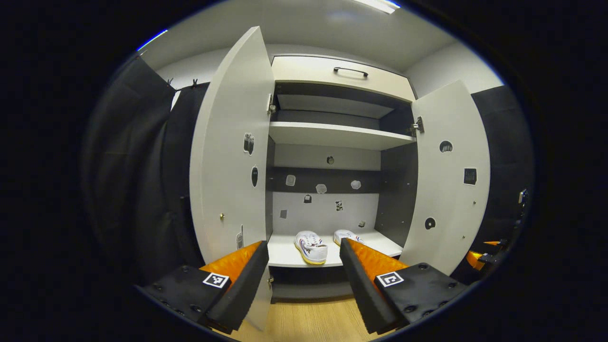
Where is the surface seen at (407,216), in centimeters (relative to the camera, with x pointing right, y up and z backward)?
(37.6, -18.0, -43.7)

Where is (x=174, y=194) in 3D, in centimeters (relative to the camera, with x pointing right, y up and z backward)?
(-79.5, -15.0, -67.3)

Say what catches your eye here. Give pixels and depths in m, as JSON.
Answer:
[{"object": "shoe cabinet", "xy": [339, 71], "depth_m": 0.391}, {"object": "low shelf", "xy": [285, 253], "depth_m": 0.452}]

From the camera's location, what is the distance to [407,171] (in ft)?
1.530

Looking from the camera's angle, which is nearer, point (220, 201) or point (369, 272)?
point (369, 272)

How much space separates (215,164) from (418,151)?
0.545m

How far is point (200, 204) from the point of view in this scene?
0.113 meters

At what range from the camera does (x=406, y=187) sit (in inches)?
18.33

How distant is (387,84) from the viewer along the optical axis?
396mm

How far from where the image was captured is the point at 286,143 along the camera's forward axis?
65.8 cm

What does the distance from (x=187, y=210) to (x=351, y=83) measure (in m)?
1.106

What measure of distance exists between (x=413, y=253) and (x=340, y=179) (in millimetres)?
474

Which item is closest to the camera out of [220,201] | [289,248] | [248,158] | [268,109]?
[220,201]

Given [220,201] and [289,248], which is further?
[289,248]

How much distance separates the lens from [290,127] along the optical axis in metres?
0.418

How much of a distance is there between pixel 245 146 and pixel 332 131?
0.933 feet

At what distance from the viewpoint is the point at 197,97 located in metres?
0.774

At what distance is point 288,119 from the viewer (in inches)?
25.09
